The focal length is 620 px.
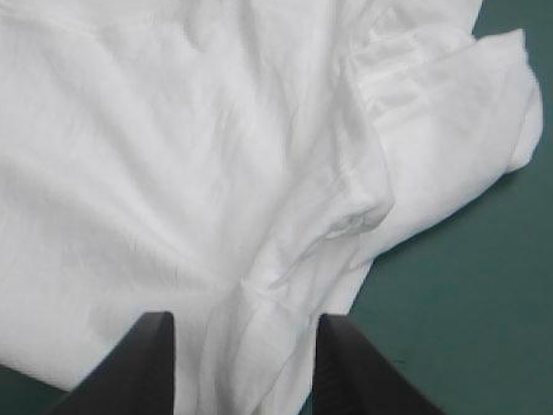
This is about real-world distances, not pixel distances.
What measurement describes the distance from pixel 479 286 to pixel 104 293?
0.171 m

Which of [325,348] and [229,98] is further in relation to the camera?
[229,98]

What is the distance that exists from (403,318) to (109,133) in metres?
0.170

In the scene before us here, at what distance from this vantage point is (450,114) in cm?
28.8

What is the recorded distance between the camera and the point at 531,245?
0.944 ft

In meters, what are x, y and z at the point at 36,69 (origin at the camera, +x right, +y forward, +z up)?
(-0.130, 0.328, 0.075)

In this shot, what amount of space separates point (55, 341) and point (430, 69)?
216 mm

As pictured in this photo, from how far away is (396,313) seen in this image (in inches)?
11.06

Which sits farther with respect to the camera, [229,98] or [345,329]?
[229,98]

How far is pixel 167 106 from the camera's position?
0.315 meters

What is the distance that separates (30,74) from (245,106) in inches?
4.75

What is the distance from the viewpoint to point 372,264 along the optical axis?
28.9cm

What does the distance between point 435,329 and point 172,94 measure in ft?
0.561

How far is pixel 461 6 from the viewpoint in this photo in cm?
32.5

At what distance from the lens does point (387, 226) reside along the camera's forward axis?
274mm

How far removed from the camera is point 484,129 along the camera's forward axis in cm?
28.2

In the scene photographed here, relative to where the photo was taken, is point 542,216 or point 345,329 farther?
point 542,216

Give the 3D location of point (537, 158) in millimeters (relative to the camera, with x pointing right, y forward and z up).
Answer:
(123, 301, 23)

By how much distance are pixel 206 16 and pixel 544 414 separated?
0.245 meters

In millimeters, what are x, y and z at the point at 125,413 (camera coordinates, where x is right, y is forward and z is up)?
(-20, 82, -27)

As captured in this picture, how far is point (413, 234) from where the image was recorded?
11.15 inches
